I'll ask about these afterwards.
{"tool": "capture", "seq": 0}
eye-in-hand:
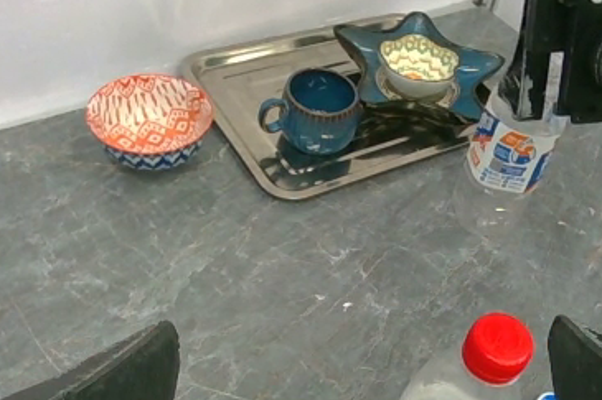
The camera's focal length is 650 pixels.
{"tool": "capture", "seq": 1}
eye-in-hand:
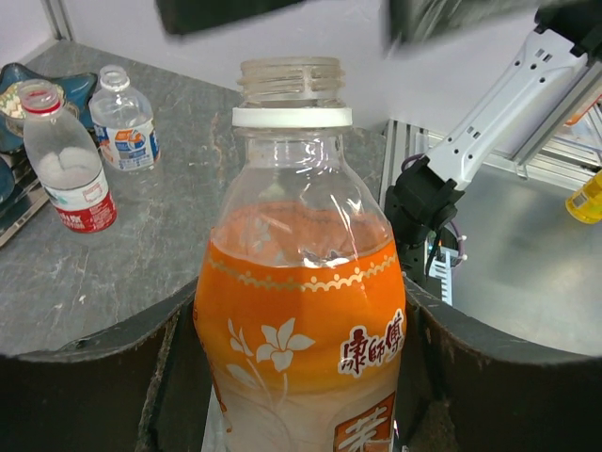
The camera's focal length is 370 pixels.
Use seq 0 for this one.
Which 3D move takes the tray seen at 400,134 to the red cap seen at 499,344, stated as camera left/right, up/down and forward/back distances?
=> right: 0.027 m, down: 0.182 m, back: 0.437 m
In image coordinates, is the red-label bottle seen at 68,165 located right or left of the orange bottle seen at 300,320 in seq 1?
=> left
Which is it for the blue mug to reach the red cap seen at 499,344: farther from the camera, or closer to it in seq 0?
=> closer
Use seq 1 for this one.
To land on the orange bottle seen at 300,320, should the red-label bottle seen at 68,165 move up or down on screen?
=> down
